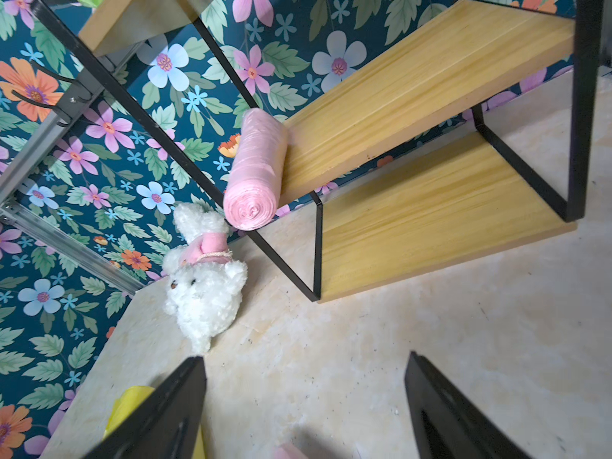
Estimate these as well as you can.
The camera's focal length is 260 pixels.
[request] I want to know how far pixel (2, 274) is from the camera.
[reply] I'd say 23.7 in.
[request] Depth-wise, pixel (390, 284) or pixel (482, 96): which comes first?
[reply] That would be pixel (482, 96).
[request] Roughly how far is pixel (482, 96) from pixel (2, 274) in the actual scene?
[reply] It's about 38.5 in.
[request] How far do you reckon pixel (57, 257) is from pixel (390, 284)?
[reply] About 35.1 in apart.
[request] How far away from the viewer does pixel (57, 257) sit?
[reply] That's 27.7 in.
